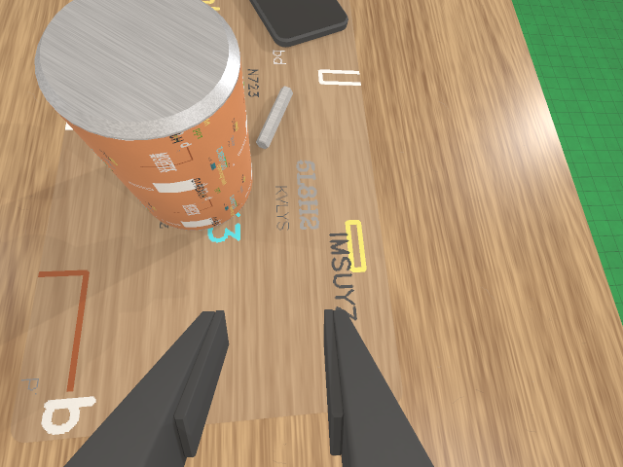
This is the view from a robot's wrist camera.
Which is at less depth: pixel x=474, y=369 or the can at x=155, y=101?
can at x=155, y=101
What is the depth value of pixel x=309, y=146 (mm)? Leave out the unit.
246
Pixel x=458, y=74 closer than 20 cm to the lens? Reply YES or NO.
NO.
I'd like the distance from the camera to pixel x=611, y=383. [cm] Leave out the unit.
21.9
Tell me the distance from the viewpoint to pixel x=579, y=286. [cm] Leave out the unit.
23.8
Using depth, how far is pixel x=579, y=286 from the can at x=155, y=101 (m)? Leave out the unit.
0.289
